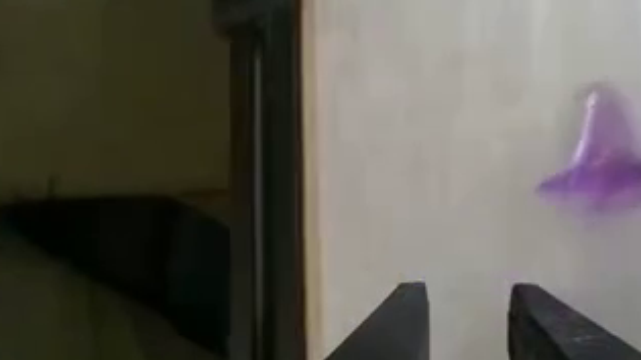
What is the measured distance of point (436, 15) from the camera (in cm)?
13.9

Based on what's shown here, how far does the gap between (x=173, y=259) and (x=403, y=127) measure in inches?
17.76

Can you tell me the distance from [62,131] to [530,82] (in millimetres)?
457

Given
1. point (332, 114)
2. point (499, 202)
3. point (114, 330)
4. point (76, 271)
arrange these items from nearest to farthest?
point (499, 202) < point (332, 114) < point (114, 330) < point (76, 271)

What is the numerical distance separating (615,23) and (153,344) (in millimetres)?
449

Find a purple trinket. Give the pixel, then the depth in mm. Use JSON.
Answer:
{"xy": [609, 171], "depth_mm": 115}

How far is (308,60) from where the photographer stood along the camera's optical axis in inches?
5.92

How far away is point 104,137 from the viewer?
52.2cm

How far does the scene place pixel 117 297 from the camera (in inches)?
21.14

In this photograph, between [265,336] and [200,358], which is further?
[200,358]

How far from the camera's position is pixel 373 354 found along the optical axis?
0.257 ft

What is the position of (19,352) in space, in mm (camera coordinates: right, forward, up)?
(-202, 480, -118)

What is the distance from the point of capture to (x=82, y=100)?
51.6cm

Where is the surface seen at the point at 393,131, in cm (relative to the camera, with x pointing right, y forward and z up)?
(1.6, 13.9, 1.0)

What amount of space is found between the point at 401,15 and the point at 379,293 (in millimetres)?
59

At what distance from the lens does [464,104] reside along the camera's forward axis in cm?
13.3

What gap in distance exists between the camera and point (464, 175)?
130 mm

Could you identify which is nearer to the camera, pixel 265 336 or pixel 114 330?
pixel 265 336
